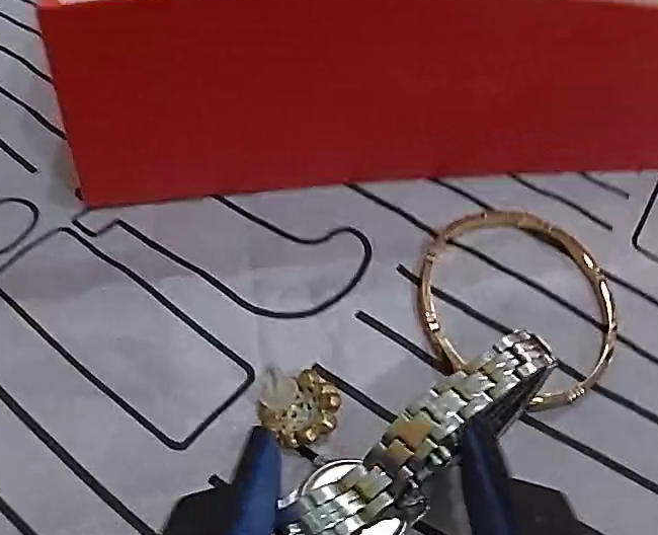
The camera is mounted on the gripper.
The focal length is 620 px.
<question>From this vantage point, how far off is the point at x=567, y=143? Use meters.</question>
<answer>0.186 m</answer>
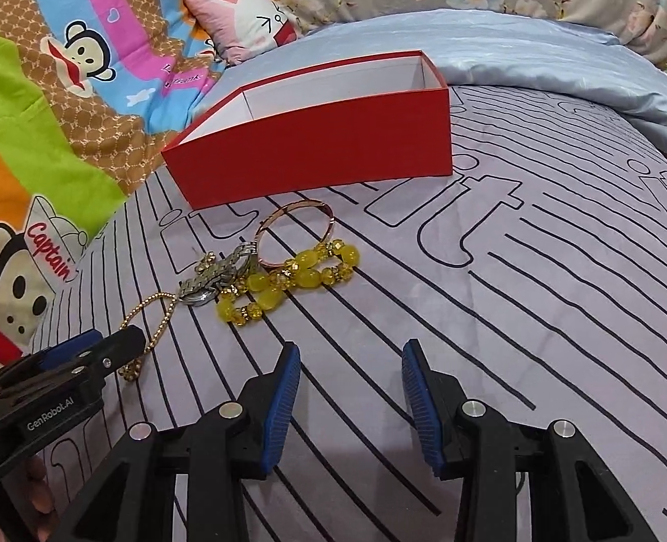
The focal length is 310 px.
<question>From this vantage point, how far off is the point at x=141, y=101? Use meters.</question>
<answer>0.454 m</answer>
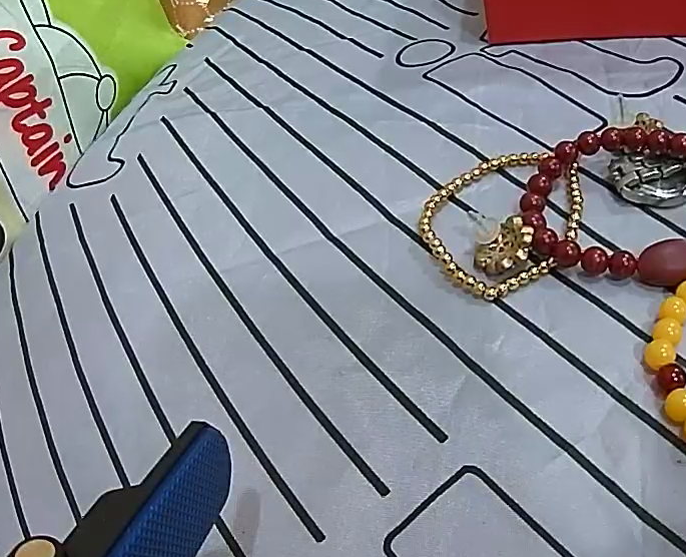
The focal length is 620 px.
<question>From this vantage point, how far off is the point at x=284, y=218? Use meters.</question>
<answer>0.210 m</answer>
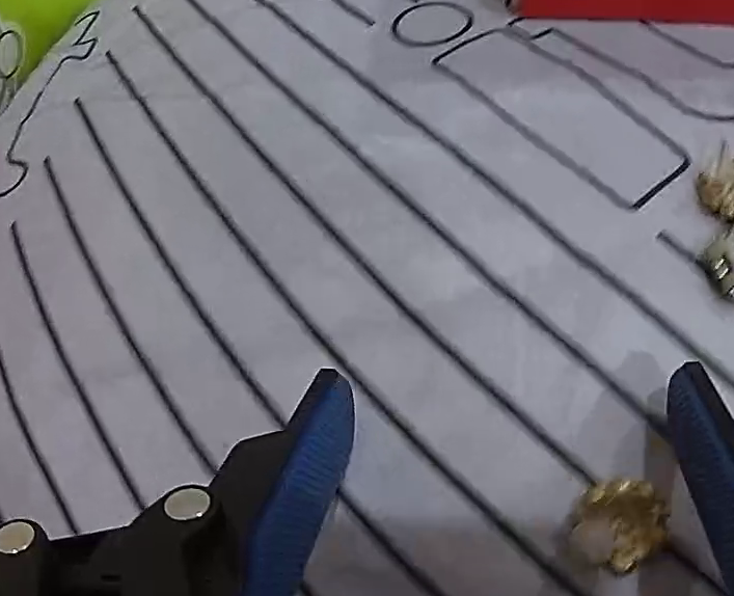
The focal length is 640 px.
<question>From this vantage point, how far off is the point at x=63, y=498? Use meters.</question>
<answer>0.134 m</answer>
